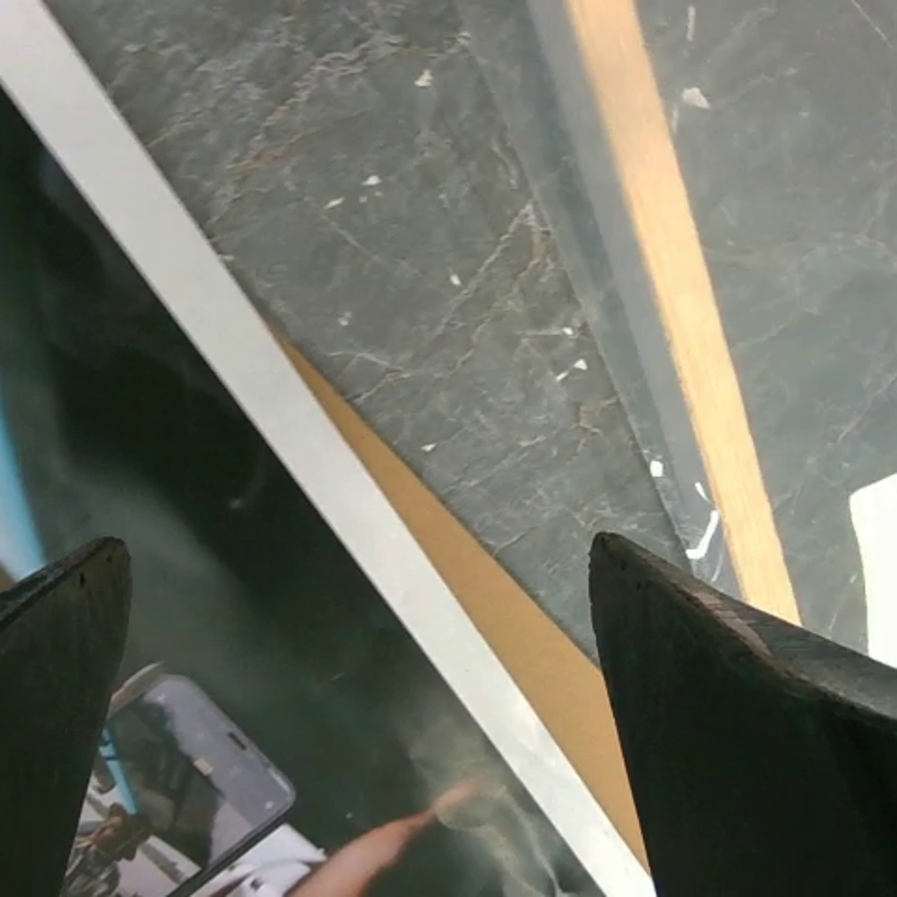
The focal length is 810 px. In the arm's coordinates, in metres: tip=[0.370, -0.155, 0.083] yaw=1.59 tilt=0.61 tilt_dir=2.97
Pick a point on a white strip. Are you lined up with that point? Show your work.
White strip: at (19, 42)
Where the gripper would land if it went straight down: (323, 449)
Error right in the image ≈ -0.064 m
Error up in the image ≈ 0.096 m
Image right, in the arm's axes = (cos(yaw), sin(yaw)) = (cos(1.59), sin(1.59)) = (-0.019, 1.000)
Image up, in the arm's axes = (-sin(yaw), cos(yaw)) = (-1.000, -0.019)
Move = error right · image right + error up · image up = -0.064 · (-0.019, 1.000) + 0.096 · (-1.000, -0.019) = (-0.095, -0.066) m
Target = tip + move = (0.370, -0.155) + (-0.095, -0.066) = (0.275, -0.221) m
Length of the move = √((-0.095)² + (-0.066)²) = 0.116 m
Lined up (within 0.02 m)? 0.116 ≥ 0.02, so no
